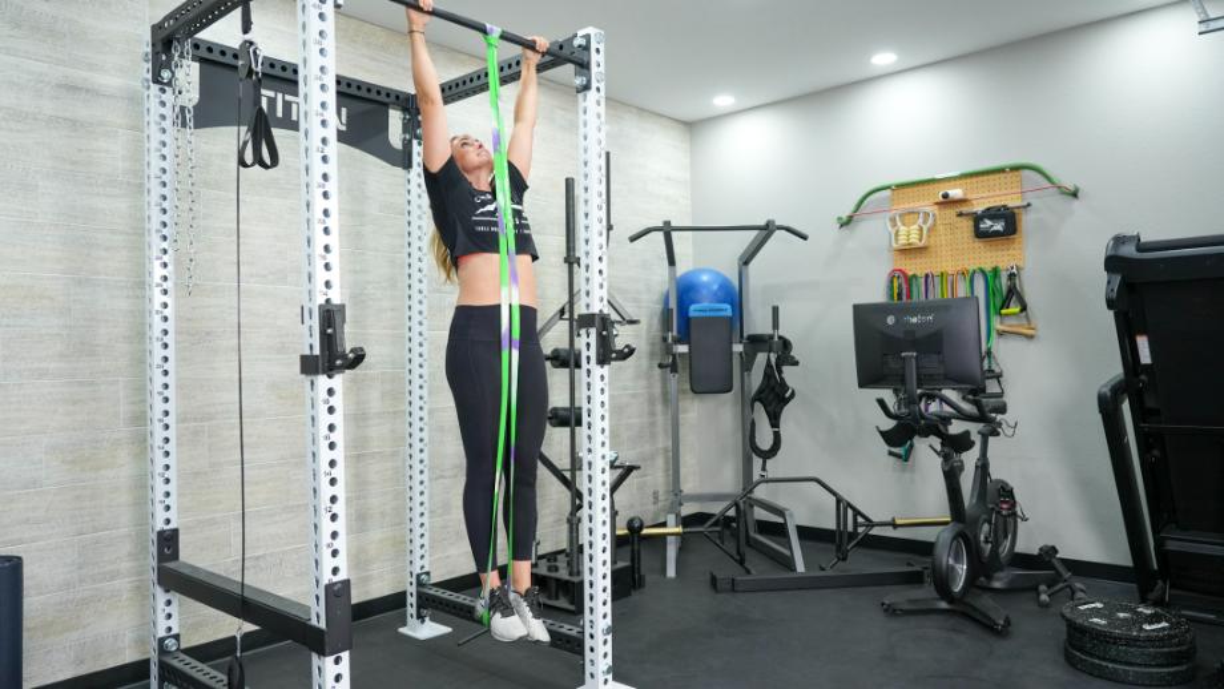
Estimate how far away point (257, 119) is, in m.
2.16
